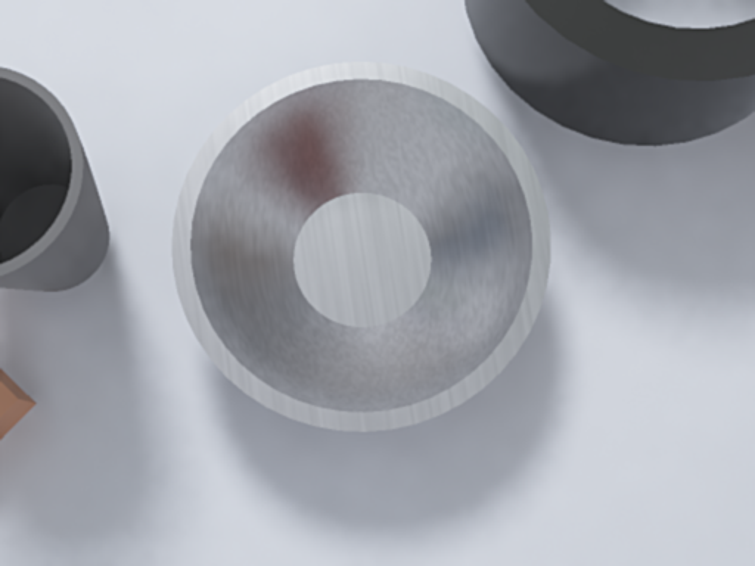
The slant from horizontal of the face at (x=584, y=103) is 90°.
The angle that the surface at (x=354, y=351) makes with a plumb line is 51°.
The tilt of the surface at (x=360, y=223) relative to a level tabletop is 0°.
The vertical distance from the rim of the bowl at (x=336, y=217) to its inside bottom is 22 mm.
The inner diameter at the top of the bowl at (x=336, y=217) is 85 mm.
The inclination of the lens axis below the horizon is 79°.
